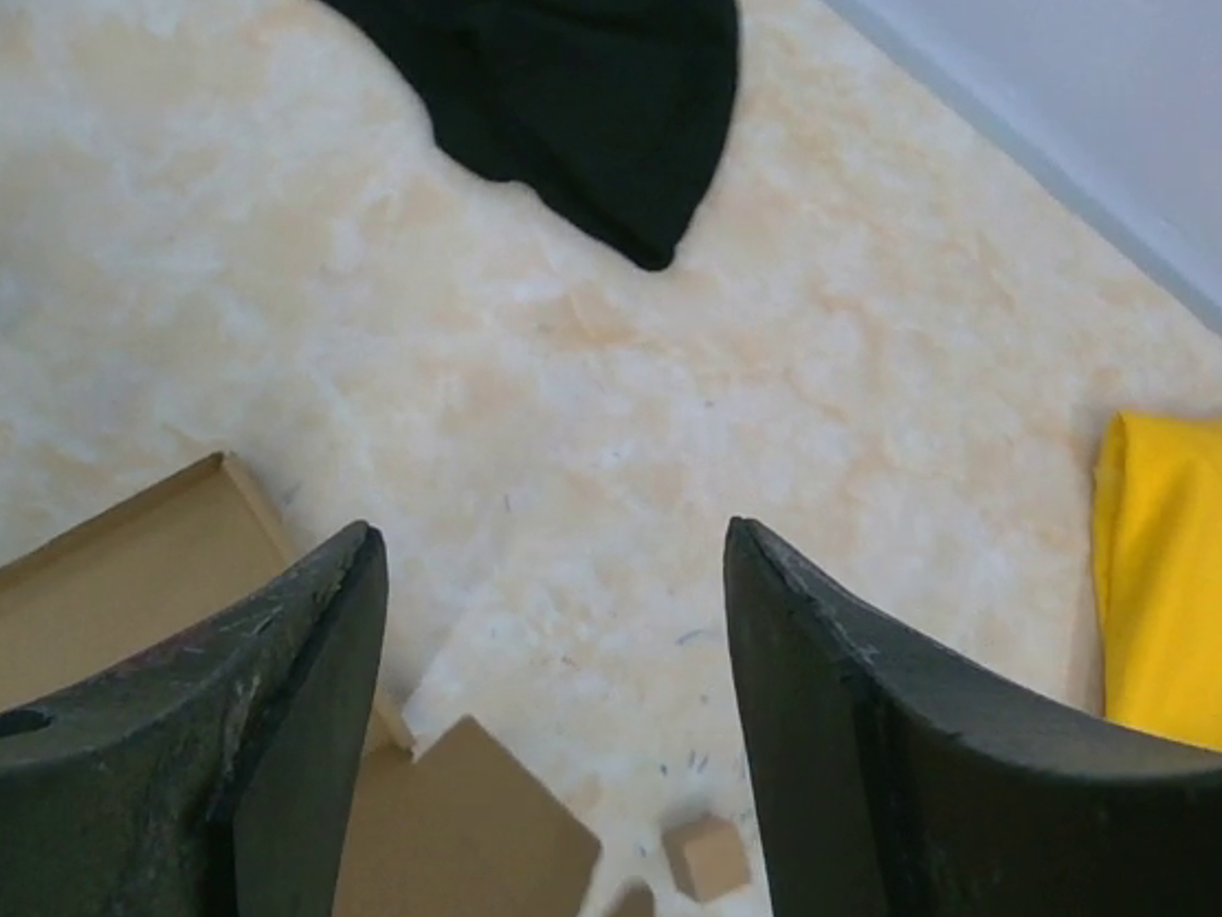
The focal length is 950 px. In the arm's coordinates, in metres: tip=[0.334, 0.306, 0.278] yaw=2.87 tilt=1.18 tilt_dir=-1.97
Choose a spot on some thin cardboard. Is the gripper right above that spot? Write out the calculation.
Thin cardboard: at (78, 614)
Going straight down, the gripper lands at: (370, 631)
Error right in the image ≈ -0.109 m
Error up in the image ≈ 0.004 m
Image right, in the arm's axes = (cos(yaw), sin(yaw)) = (cos(2.87), sin(2.87)) = (-0.963, 0.268)
Image up, in the arm's axes = (-sin(yaw), cos(yaw)) = (-0.268, -0.963)
Move = error right × image right + error up × image up = -0.109 × (-0.963, 0.268) + 0.004 × (-0.268, -0.963) = (0.104, -0.033) m
Goal = tip + move = (0.334, 0.306) + (0.104, -0.033) = (0.438, 0.273) m
Length of the move = √(0.104² + (-0.033)²) = 0.109 m
Lined up (within 0.02 m)? 0.109 ≥ 0.02, so no
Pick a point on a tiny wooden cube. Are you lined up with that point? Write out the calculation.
Tiny wooden cube: at (706, 852)
Going straight down, the gripper lands at: (370, 631)
Error right in the image ≈ 0.137 m
Error up in the image ≈ -0.084 m
Image right, in the arm's axes = (cos(yaw), sin(yaw)) = (cos(2.87), sin(2.87)) = (-0.963, 0.268)
Image up, in the arm's axes = (-sin(yaw), cos(yaw)) = (-0.268, -0.963)
Move = error right × image right + error up × image up = 0.137 × (-0.963, 0.268) + (-0.084) × (-0.268, -0.963) = (-0.109, 0.118) m
Goal = tip + move = (0.334, 0.306) + (-0.109, 0.118) = (0.225, 0.424) m
Length of the move = √((-0.109)² + 0.118²) = 0.161 m
Lined up (within 0.02 m)? 0.161 ≥ 0.02, so no
